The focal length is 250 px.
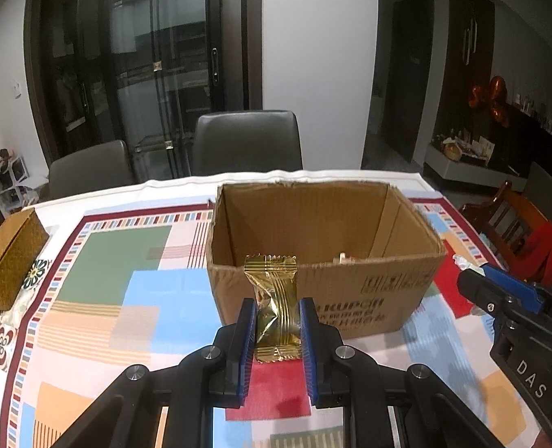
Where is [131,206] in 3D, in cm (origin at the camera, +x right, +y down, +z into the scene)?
(-35.8, -5.0, 55.1)

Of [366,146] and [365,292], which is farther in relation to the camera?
[366,146]

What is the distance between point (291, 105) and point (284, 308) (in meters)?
1.294

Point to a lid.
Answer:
[7, 235]

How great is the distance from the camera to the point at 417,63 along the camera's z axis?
2091 millimetres

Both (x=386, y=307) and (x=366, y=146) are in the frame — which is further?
(x=366, y=146)

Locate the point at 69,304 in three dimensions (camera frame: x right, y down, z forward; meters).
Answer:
(-0.368, 0.134, 0.314)

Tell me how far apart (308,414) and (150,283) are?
0.306 meters

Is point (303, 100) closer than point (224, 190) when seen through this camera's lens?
No

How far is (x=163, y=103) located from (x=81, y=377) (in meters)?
1.433

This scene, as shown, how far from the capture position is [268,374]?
0.258 m

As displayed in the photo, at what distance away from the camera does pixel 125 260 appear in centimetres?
40.4

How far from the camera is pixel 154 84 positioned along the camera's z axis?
1.160 metres

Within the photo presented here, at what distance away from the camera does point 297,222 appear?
345 millimetres

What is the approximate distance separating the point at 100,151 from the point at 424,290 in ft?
2.998

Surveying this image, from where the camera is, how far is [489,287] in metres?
0.103

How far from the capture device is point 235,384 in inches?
2.45

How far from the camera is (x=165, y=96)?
1.218 metres
